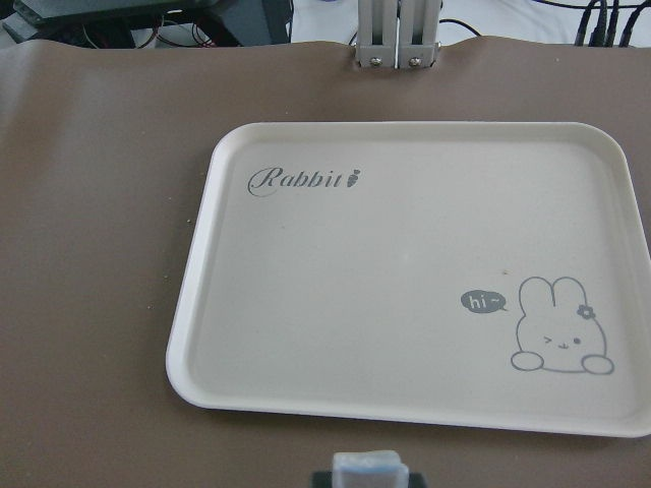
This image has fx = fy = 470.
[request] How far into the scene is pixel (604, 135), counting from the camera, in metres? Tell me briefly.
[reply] The camera is separated from pixel (604, 135) by 0.344 m.
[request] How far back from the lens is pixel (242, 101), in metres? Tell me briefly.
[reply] The camera's distance to pixel (242, 101) comes out to 0.410 m.
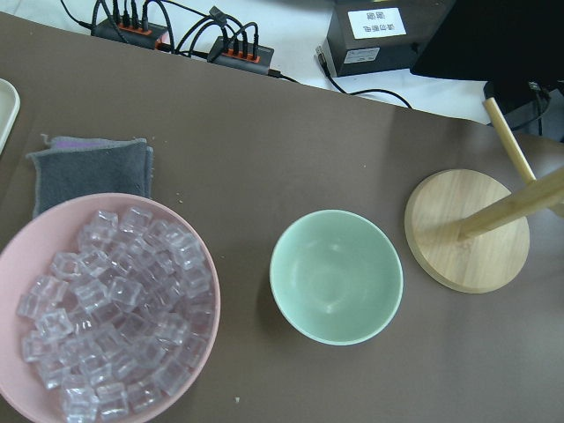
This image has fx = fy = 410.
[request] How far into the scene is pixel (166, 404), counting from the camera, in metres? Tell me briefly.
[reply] The camera is separated from pixel (166, 404) by 0.334 m.
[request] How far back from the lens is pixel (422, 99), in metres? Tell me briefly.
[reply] The camera's distance to pixel (422, 99) comes out to 0.659 m.
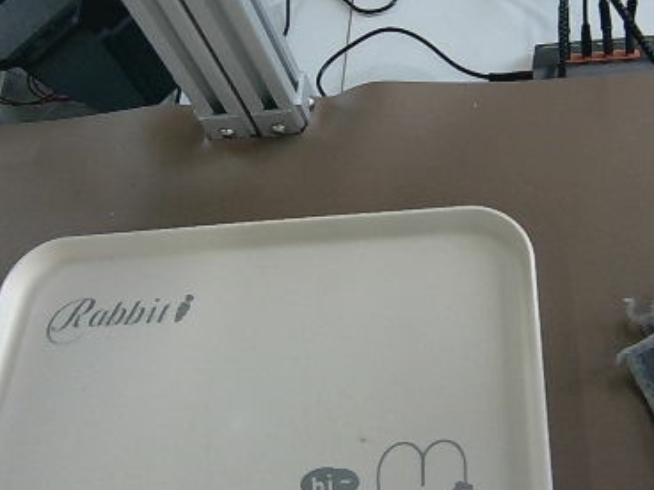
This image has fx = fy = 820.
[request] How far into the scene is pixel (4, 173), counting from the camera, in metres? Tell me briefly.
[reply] The camera is separated from pixel (4, 173) by 0.561 m.
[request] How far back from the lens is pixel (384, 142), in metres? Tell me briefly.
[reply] The camera's distance to pixel (384, 142) comes out to 0.486 m.
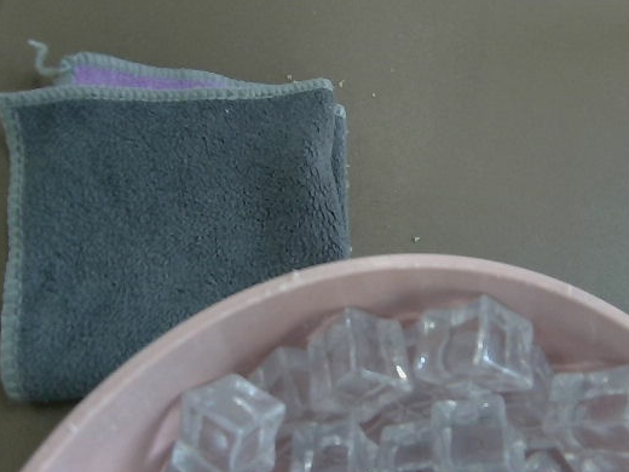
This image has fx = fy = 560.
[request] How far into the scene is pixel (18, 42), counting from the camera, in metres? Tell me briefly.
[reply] The camera is separated from pixel (18, 42) by 0.236 m.
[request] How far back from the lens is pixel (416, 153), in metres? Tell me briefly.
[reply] The camera's distance to pixel (416, 153) comes out to 0.252 m.
